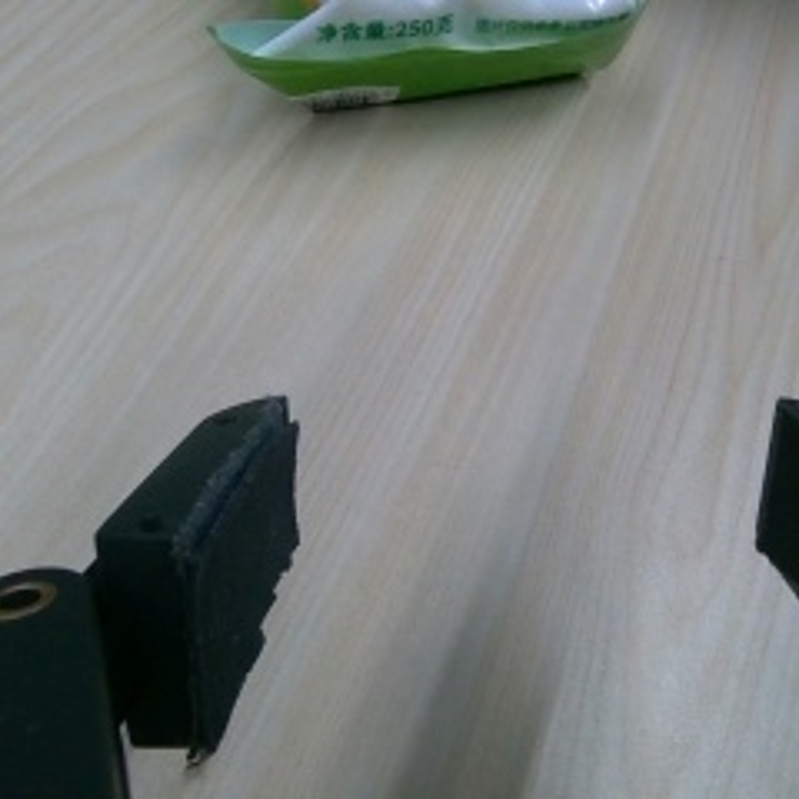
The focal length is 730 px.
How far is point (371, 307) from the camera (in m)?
0.185
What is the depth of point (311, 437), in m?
0.164
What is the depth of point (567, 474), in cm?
16.8
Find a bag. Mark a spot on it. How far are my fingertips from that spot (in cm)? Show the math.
Where the fingertips would meet: pixel (527, 447), depth ≈ 11.4 cm
Bag: pixel (427, 44), depth ≈ 20.1 cm
Forward = object depth - fingertip depth = 20.1 - 11.4 = 8.7 cm
Right of the fingertips ≈ -2.0 cm
Down from the fingertips ≈ -10.7 cm
Distance = sqrt(forward^2 + right^2 + down^2) = sqrt(8.7^2 + (-2.0)^2 + (-10.7)^2) = 13.9 cm
